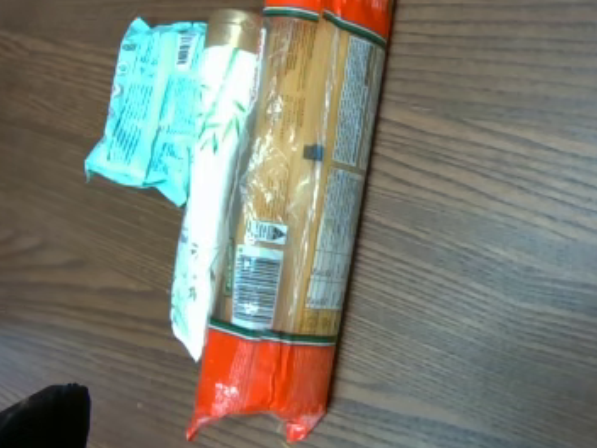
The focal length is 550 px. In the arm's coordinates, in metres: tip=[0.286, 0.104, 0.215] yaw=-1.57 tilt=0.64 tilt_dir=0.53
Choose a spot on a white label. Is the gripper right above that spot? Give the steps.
White label: pixel (345, 182)
Where the gripper would land: (495, 321)
Gap right in the picture ~ -0.082 m
Gap up in the picture ~ 0.079 m
Picture right, in the arm's axes = (cos(yaw), sin(yaw)) = (cos(-1.57), sin(-1.57)) = (0.001, -1.000)
Picture up, in the arm's axes = (-sin(yaw), cos(yaw)) = (1.000, 0.001)
Move = gap right * picture right + gap up * picture up = -0.082 * (0.001, -1.000) + 0.079 * (1.000, 0.001) = (0.079, 0.082) m
Target = tip + move = (0.286, 0.104) + (0.079, 0.082) = (0.365, 0.186) m
Distance to move = sqrt(0.079**2 + 0.082**2) = 0.114 m
Lined up (within 0.02 m)? 0.114 >= 0.02, so no
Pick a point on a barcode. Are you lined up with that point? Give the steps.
Barcode: pixel (258, 262)
Where the gripper would land: (495, 321)
Gap right in the picture ~ -0.121 m
Gap up in the picture ~ 0.032 m
Picture right, in the arm's axes = (cos(yaw), sin(yaw)) = (cos(-1.57), sin(-1.57)) = (0.001, -1.000)
Picture up, in the arm's axes = (-sin(yaw), cos(yaw)) = (1.000, 0.001)
Move = gap right * picture right + gap up * picture up = -0.121 * (0.001, -1.000) + 0.032 * (1.000, 0.001) = (0.032, 0.121) m
Target = tip + move = (0.286, 0.104) + (0.032, 0.121) = (0.318, 0.225) m
Distance to move = sqrt(0.032**2 + 0.121**2) = 0.125 m
Lined up (within 0.02 m)? 0.125 >= 0.02, so no
